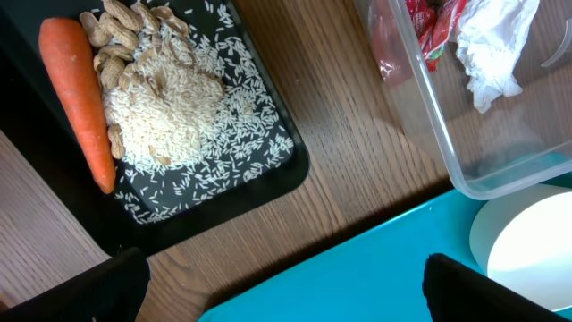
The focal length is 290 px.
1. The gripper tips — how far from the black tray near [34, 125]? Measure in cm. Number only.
24.3
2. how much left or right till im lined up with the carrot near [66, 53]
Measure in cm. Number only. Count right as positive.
-15.2
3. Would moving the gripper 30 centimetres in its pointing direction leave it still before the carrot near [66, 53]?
No.
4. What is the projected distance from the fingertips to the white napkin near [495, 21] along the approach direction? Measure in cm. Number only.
15.5
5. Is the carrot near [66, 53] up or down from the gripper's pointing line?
up
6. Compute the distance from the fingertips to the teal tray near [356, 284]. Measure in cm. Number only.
24.2
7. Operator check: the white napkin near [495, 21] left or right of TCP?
right
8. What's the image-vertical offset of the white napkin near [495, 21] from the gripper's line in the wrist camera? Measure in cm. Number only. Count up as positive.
+7.2
